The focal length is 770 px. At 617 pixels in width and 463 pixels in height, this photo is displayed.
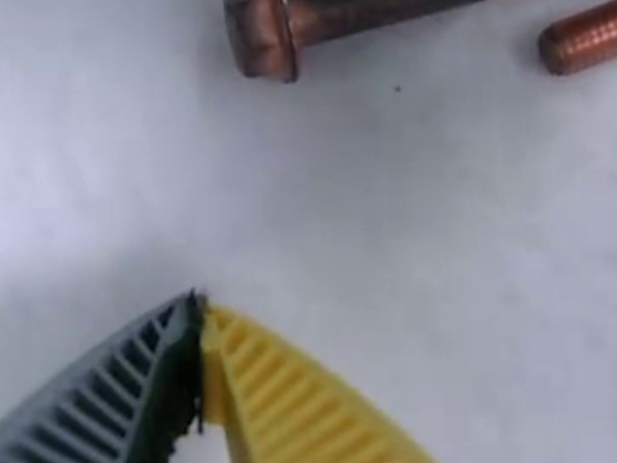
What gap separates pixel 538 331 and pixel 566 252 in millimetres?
15

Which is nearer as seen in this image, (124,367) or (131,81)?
(124,367)

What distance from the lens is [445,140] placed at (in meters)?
0.141

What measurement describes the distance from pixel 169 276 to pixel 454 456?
0.193 ft

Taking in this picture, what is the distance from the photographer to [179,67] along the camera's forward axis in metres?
0.140

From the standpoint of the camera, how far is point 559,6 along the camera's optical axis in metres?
0.142

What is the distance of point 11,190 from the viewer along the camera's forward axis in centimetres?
13.8

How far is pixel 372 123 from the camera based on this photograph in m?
0.141

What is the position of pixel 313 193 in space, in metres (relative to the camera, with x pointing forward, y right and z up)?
(0.140, 0.001, 0.007)

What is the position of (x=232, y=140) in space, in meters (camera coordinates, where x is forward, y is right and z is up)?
(0.140, -0.014, 0.017)

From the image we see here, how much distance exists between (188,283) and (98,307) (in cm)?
1.7

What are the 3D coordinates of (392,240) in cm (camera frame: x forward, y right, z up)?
(14.0, 1.5, -0.1)

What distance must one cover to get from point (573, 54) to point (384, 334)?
58mm

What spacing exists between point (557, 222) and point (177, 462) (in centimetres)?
7.9

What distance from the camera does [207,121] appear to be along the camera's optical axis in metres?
0.140

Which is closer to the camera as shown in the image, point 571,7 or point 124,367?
point 124,367

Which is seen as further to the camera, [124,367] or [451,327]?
[451,327]

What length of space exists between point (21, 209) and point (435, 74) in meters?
0.079

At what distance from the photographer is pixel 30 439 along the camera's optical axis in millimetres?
92

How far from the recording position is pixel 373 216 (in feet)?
0.459

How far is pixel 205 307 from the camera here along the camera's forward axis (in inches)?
4.99
